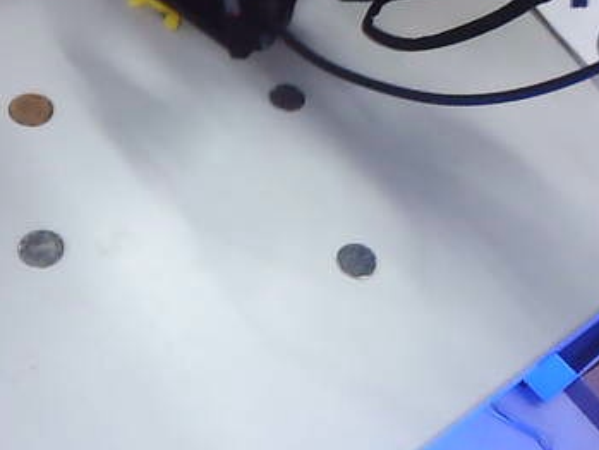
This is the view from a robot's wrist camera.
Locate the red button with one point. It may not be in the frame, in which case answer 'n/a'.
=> n/a
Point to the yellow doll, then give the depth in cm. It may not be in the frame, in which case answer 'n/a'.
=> n/a
please estimate depth for the brassy coin
It may not be in the frame, in which case answer 'n/a'.
=> 37.5 cm.
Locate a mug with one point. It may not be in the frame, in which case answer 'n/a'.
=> n/a
